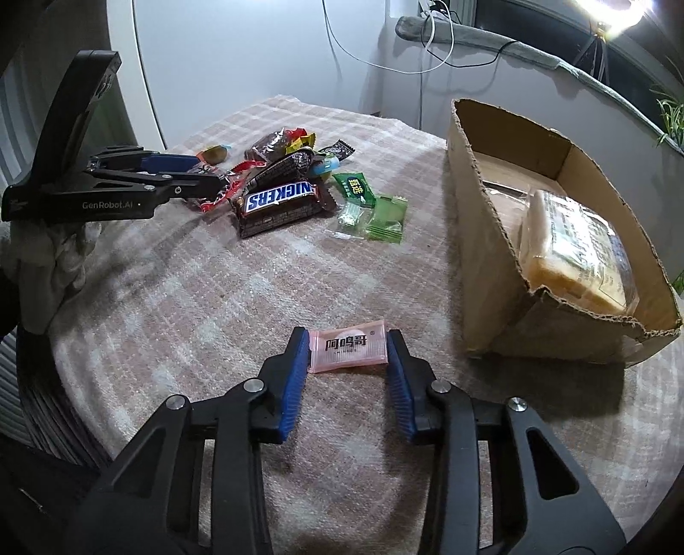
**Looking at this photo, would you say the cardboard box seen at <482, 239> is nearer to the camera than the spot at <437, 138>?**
Yes

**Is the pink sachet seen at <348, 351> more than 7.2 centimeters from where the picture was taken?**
Yes

